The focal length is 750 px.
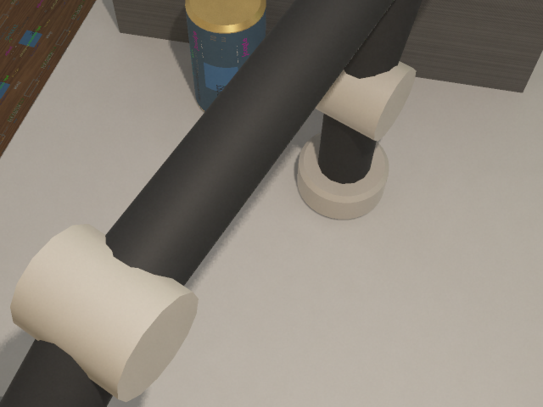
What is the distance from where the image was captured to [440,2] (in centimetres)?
64.4

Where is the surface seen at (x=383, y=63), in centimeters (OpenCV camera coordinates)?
(7.7, -9.6, 51.3)

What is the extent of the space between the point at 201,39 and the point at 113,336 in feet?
1.14

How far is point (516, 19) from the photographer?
645 millimetres

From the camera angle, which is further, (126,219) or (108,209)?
(108,209)

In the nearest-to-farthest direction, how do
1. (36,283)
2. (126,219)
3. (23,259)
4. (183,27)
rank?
(36,283) < (126,219) < (23,259) < (183,27)

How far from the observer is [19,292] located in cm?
33.6

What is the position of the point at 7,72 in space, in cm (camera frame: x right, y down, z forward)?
(-60.2, -29.8, 171.0)

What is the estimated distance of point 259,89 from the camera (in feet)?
1.25

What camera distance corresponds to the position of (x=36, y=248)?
627 millimetres

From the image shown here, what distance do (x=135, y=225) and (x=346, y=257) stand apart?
1.007 feet

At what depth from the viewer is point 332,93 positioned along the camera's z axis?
1.736 ft

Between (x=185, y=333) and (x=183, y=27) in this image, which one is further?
(x=183, y=27)

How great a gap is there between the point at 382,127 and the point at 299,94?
0.550ft

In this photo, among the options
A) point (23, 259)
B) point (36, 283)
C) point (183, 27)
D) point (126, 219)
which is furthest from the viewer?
point (183, 27)

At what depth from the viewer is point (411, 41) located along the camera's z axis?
0.69 m

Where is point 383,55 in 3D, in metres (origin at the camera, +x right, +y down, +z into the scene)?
(0.075, -0.100, 0.507)

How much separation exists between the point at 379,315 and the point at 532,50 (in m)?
0.28

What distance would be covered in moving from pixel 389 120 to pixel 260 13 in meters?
0.14

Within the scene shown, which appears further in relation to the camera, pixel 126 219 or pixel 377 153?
pixel 377 153

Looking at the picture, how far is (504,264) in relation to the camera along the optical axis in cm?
62.5

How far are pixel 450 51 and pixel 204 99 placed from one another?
23.0 centimetres

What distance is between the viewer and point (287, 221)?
2.112ft
